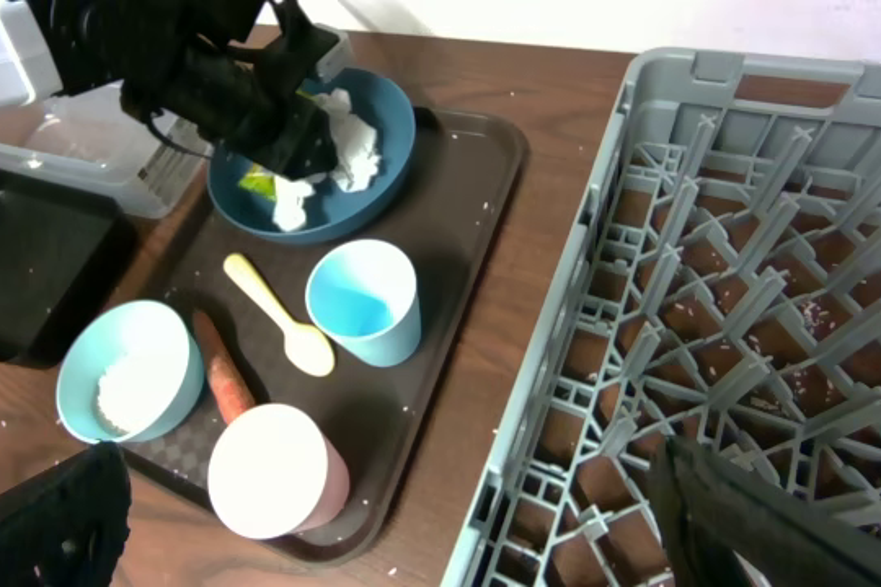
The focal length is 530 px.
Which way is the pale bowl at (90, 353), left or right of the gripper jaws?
left

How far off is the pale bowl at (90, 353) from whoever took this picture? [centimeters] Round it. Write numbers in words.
forty-five centimetres

